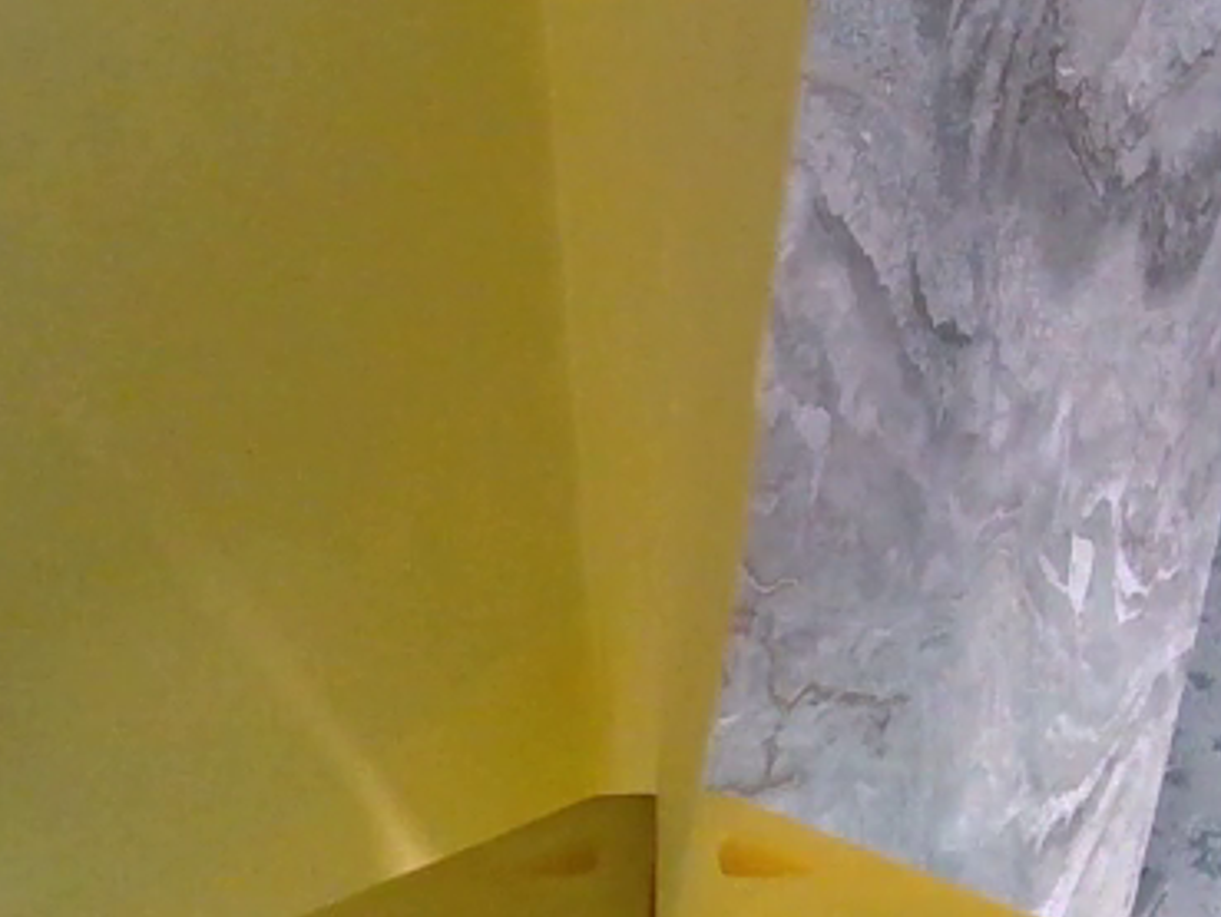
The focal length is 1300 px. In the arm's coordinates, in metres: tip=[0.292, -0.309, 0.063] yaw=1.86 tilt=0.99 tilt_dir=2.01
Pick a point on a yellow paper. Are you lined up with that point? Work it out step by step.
Yellow paper: pixel (170, 160)
Spot straight below the gripper: (216, 670)
Offset right in the image ≈ 0.000 m
Offset up in the image ≈ 0.047 m
Image right, in the arm's axes = (cos(yaw), sin(yaw)) = (cos(1.86), sin(1.86)) = (-0.285, 0.958)
Image up, in the arm's axes = (-sin(yaw), cos(yaw)) = (-0.958, -0.285)
Move = offset right * image right + offset up * image up = 0.000 * (-0.285, 0.958) + 0.047 * (-0.958, -0.285) = (-0.045, -0.013) m
Target = tip + move = (0.292, -0.309) + (-0.045, -0.013) = (0.247, -0.322) m
Distance to move = sqrt((-0.045)^2 + (-0.013)^2) = 0.047 m
Lined up (within 0.02 m)? 0.047 >= 0.02, so no
